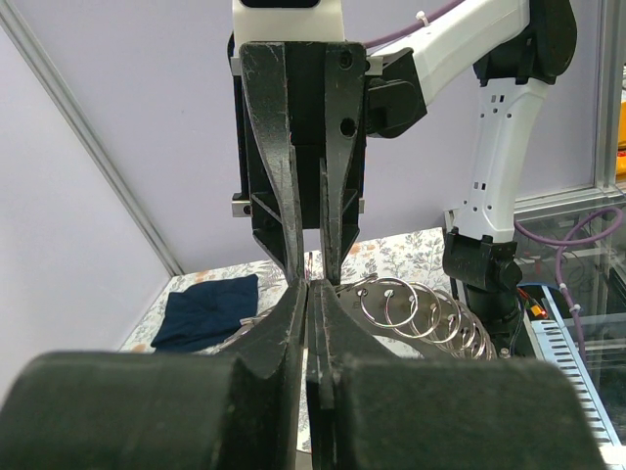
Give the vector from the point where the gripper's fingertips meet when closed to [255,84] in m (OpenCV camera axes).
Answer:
(-0.024, -0.091, 0.026)

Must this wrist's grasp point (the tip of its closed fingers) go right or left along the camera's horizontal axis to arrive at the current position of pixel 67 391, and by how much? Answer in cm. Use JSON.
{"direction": "left", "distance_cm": 1.7}

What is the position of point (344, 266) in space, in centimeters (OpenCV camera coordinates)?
(6.1, 5.5, 79.9)

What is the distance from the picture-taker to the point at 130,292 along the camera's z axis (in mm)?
919

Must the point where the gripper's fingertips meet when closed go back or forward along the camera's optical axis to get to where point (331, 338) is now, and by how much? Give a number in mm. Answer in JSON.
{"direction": "back", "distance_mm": 62}

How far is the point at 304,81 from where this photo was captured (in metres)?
0.18

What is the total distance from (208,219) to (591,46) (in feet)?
2.78

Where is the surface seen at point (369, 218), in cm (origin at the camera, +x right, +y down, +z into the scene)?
(12.6, -5.1, 89.2)

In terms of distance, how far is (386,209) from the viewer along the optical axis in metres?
0.87

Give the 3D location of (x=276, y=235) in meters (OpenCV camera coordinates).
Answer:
(-0.021, -0.003, 0.207)

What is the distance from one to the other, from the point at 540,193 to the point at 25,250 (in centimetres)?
101.6

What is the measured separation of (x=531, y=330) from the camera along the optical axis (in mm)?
524

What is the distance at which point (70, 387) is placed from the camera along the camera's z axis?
0.03 m

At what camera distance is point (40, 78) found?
0.79 meters

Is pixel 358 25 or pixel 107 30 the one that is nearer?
pixel 358 25

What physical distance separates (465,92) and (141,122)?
0.69 metres

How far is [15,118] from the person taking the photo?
0.73 metres

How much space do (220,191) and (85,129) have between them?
1.085ft

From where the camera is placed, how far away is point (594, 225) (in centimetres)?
68.0

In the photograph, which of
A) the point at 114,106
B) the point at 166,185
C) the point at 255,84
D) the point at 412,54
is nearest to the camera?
the point at 255,84

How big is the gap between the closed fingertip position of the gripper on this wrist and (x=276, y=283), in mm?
692

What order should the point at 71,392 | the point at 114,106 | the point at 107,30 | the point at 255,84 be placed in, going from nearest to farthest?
the point at 71,392 < the point at 255,84 < the point at 107,30 < the point at 114,106

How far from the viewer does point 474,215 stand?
0.48 meters

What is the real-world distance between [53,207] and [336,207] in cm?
82.0

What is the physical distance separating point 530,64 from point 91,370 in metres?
0.49

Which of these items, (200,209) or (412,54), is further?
(200,209)
